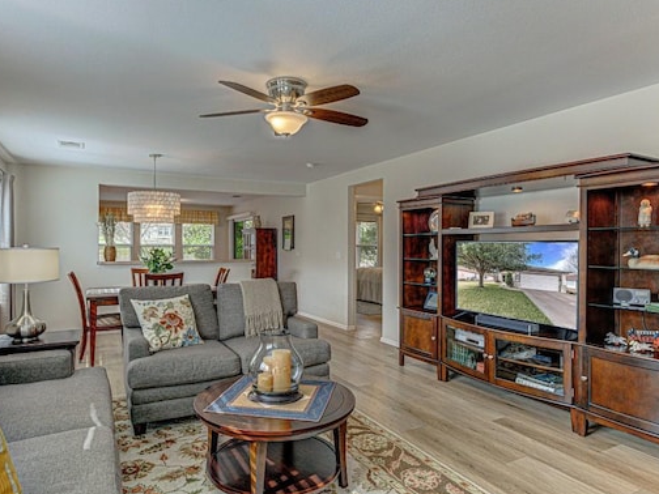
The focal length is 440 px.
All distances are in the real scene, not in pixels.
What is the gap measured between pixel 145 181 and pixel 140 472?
4994 millimetres

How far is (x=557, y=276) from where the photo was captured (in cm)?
354

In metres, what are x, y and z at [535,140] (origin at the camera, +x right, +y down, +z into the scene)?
(1.82, -0.95, 4.09)

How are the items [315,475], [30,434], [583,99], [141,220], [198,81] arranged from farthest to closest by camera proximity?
[141,220] → [583,99] → [198,81] → [315,475] → [30,434]

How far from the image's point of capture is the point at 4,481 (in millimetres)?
1137

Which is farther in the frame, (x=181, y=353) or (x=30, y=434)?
(x=181, y=353)

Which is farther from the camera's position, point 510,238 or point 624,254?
point 510,238

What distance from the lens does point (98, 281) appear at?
6291mm

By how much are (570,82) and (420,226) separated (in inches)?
80.9

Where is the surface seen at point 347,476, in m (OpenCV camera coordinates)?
(0.09, 1.25, 2.40)

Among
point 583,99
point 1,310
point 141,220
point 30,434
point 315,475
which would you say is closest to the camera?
point 30,434

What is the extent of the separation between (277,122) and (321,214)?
467 cm

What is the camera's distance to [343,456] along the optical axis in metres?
2.33

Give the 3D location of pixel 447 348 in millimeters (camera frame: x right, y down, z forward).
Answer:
(1114, 967, 4285)

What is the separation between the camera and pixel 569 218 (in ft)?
11.8

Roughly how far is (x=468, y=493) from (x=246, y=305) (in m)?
2.25

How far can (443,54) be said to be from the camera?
267cm

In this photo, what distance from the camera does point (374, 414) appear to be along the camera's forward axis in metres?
3.43

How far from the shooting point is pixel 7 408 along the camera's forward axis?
211 centimetres

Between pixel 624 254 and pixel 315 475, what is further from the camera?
pixel 624 254

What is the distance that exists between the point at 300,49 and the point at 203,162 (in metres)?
3.66

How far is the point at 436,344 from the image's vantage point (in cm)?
442

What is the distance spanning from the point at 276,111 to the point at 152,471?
91.2 inches
